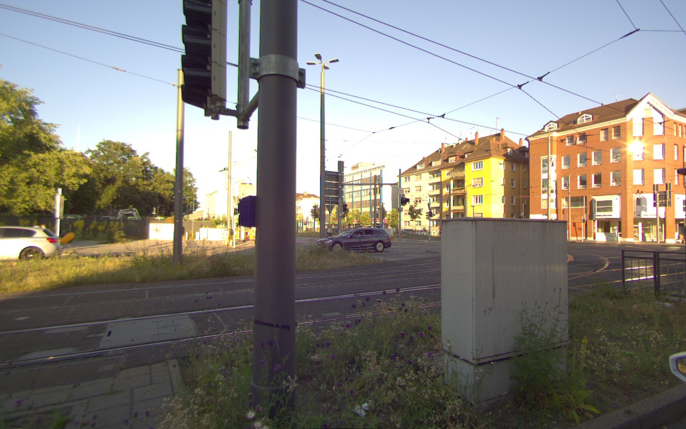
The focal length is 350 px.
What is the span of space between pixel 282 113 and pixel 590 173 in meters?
63.9

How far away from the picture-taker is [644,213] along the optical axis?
1903 inches

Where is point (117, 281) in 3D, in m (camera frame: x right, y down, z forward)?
(-5.71, 1.54, 8.80)

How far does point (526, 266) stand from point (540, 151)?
64.7 meters

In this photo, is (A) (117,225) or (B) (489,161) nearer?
(A) (117,225)

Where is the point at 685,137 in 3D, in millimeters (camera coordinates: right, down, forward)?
(48920, -11075, 50682)

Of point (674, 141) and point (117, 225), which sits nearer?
point (117, 225)

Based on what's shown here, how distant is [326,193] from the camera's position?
29984mm

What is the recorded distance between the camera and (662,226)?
4822 cm

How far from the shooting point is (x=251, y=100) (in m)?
2.32

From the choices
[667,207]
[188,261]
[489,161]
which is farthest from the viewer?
[489,161]

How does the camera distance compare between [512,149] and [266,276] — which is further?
[512,149]

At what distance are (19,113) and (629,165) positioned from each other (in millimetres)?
85558

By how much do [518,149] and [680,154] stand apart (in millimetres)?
27168

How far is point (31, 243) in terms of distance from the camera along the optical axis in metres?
13.6

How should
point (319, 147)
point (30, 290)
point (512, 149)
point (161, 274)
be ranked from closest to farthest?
point (30, 290)
point (161, 274)
point (319, 147)
point (512, 149)

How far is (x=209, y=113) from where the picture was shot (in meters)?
3.30

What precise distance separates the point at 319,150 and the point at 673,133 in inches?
2075

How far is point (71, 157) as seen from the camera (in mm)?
46760

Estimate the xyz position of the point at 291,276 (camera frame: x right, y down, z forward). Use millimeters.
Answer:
(-1514, 1588, 9862)

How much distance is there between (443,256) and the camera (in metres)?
2.93

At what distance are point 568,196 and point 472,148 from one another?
65.8 ft

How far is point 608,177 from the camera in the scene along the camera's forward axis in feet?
169
